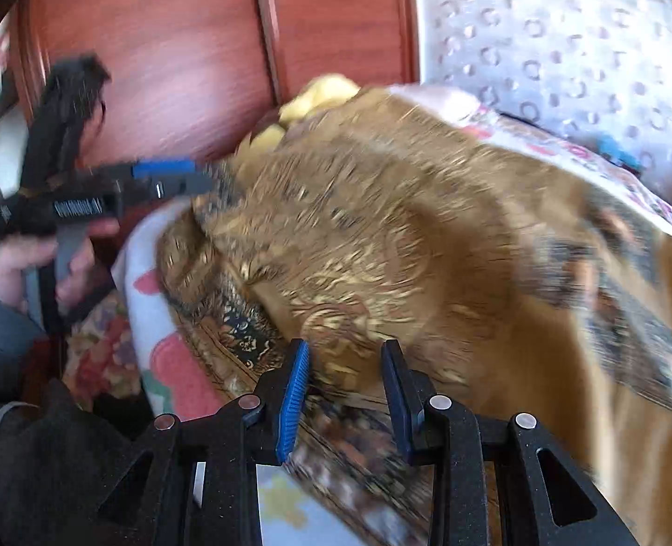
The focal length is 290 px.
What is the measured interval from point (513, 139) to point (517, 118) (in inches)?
15.70

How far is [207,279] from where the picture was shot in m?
0.181

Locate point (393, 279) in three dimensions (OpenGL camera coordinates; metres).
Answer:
(0.031, -0.003, -0.155)

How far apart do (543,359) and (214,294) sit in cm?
18.8

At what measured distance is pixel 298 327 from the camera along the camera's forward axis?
0.140 meters

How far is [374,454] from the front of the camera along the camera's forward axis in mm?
105

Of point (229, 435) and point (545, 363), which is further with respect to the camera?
point (545, 363)

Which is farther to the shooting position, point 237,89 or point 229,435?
point 237,89

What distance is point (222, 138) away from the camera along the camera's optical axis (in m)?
0.693

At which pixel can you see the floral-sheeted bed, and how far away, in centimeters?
[146,258], 22.6 centimeters

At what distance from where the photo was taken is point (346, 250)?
17.1cm

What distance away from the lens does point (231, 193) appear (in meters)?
0.205

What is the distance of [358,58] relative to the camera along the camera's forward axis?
81.9 cm

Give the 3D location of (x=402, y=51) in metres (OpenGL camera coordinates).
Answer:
(0.271, 0.944, -0.930)

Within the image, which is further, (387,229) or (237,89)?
(237,89)

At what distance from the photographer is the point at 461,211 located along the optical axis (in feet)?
0.542

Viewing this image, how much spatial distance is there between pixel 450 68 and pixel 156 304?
225.6 centimetres

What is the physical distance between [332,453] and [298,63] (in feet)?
3.021
